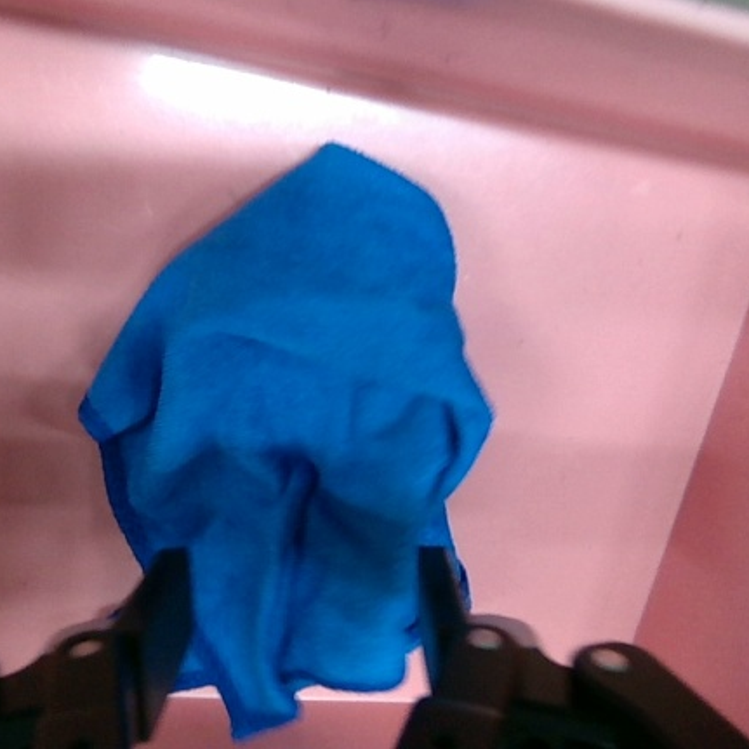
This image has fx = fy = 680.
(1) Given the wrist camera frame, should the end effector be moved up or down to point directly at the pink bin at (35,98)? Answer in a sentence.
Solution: Move the hand up.
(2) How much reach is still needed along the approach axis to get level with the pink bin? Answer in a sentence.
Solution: It's 2.9 centimeters.
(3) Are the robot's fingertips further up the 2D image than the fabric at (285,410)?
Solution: No.
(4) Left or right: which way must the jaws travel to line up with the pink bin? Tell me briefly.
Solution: Left.
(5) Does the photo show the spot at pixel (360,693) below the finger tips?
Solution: Yes.
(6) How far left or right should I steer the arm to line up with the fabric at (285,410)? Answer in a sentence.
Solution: That's 0.6 centimeters left.
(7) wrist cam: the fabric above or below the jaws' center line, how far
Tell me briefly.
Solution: Just 3.5 centimeters up.
